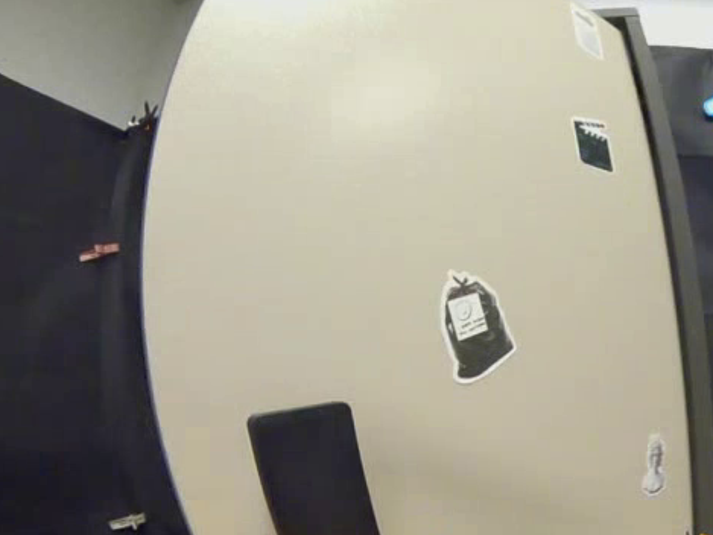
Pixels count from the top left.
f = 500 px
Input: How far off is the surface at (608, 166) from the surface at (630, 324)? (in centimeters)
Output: The 3D distance between the surface at (630, 324) and the surface at (608, 166) comes to 11.5 centimeters.
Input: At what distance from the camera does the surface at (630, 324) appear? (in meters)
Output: The estimated depth of the surface at (630, 324) from the camera is 0.247 meters.
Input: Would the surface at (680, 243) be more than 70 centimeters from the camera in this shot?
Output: no
